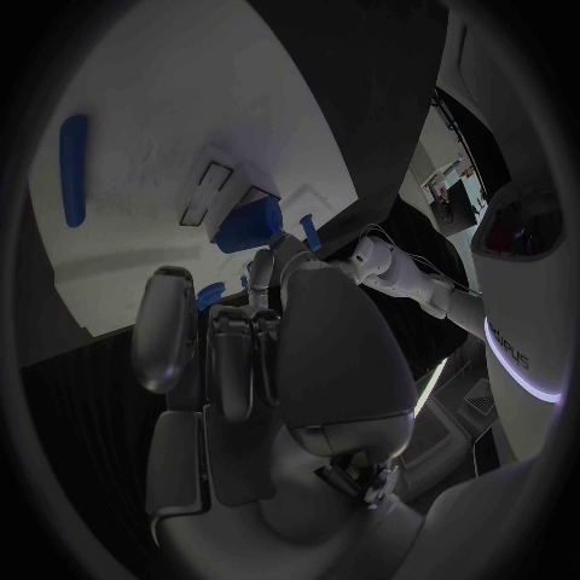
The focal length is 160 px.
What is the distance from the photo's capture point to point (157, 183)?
0.077m

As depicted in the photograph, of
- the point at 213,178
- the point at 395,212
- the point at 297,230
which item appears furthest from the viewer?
the point at 395,212

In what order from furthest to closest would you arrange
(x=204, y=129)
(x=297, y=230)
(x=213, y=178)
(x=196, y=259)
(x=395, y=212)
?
(x=395, y=212) → (x=297, y=230) → (x=196, y=259) → (x=213, y=178) → (x=204, y=129)

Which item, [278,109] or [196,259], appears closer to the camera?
[278,109]

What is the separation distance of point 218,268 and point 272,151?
18.1 centimetres

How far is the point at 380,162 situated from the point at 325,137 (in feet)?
0.421

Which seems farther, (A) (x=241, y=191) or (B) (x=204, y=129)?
(A) (x=241, y=191)

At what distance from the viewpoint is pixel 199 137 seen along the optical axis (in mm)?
71

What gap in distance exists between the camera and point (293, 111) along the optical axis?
0.084m

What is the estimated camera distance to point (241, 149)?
0.093 m

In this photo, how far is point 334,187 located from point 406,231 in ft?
4.044

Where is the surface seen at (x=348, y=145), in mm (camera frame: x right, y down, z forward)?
(64, -119, 134)

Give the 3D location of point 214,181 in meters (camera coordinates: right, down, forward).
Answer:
(-0.047, -0.058, 0.093)

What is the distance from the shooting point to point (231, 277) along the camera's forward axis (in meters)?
0.317

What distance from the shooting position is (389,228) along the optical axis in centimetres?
104.5

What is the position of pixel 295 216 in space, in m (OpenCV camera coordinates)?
(0.014, -0.083, 0.220)

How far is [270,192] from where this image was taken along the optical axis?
0.398 ft

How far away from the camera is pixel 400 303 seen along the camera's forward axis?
1.079 metres

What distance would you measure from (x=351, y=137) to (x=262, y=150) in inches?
3.56

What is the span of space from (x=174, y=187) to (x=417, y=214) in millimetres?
1549

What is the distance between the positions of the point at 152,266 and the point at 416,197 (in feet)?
5.570

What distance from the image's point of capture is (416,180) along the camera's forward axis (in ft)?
3.464

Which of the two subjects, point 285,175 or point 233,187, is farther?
point 285,175
